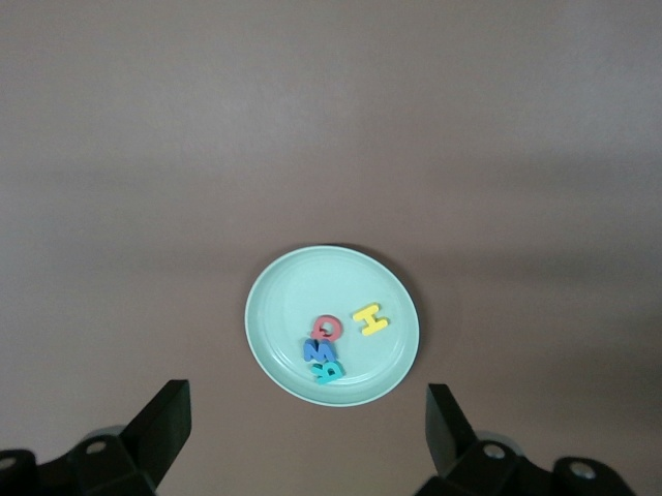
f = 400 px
whats the distance to the blue letter at x=319, y=352 from the gripper fingers Answer: about 316 mm
Tell me the sideways distance I'd have to cover to line up with the red letter at x=328, y=329. Answer: right by 3 mm
In gripper-forward terms, how far away is the mint plate at x=293, y=357 from the tips? Answer: about 323 mm
Check whether the teal letter at x=327, y=372 sits less than 500 mm away from the jaw tips. (yes/no) Answer: yes
